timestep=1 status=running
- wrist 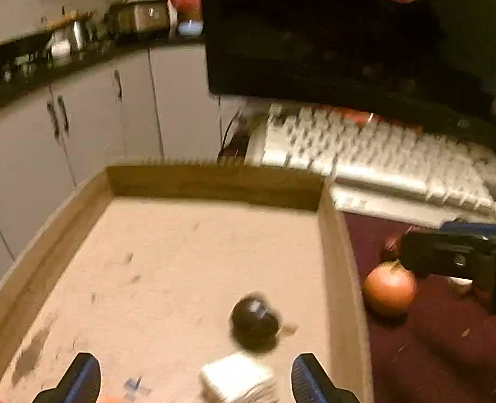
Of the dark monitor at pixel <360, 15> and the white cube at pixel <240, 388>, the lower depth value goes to the white cube.
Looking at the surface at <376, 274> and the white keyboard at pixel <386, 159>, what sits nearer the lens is the surface at <376, 274>.
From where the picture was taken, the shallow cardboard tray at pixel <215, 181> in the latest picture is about 29.5 cm away.
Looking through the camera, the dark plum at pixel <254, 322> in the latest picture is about 16.7 cm away.
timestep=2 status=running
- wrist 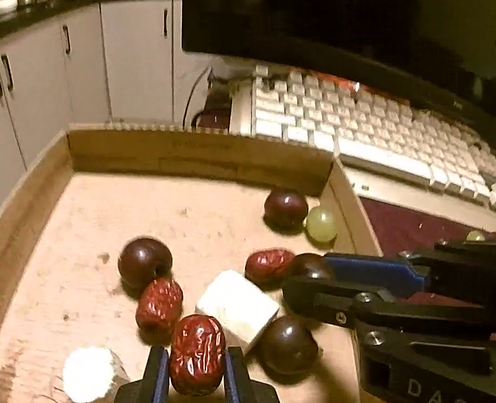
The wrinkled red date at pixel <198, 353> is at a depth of 10.2 cm.
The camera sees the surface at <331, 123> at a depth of 30.9 cm.
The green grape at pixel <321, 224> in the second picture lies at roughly 20.9 cm from the camera.
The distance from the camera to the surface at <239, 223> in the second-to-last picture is 27.4 cm.
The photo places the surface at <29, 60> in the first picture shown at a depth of 104.9 cm.
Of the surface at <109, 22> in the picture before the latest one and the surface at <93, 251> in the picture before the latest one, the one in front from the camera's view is the surface at <93, 251> in the picture before the latest one.
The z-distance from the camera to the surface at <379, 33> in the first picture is 35.1 cm.
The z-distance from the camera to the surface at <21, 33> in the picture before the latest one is 118.6 cm.
